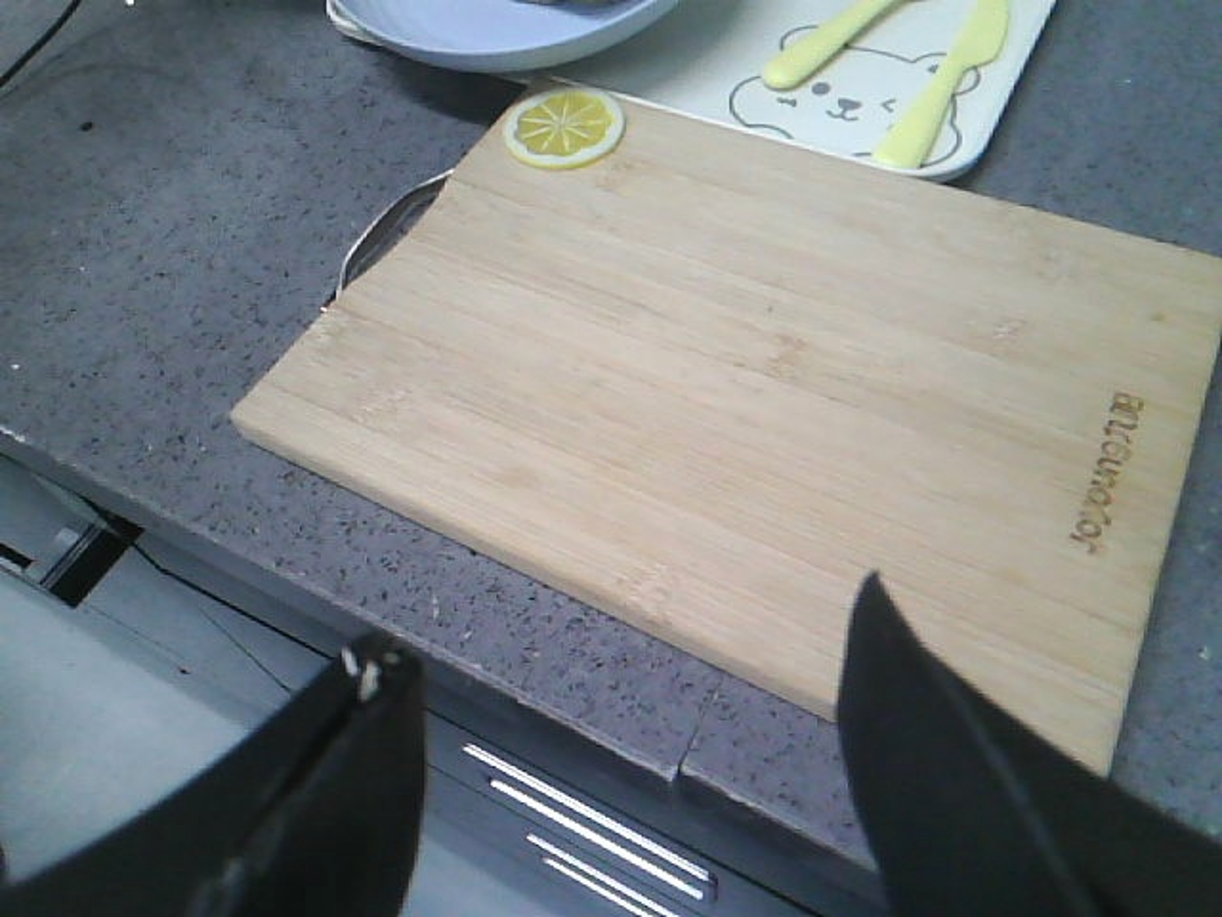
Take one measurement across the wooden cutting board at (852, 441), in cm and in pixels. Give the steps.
Real size ~ 32.6 cm
Edges: (336, 304), (1170, 526)
Size in pixels = sqrt((1170 - 336)**2 + (526 - 304)**2) = 863 px
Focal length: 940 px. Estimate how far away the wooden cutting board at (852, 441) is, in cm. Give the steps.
Distance from the camera = focal length * real size / size in pixels = 940 * 32.6 / 863 = 35.5 cm
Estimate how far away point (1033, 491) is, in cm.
32.5
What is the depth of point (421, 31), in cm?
52.7
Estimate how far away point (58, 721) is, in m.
1.225
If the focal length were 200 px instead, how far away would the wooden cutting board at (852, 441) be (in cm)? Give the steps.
Distance from the camera = focal length * real size / size in pixels = 200 * 32.6 / 863 = 7.6 cm
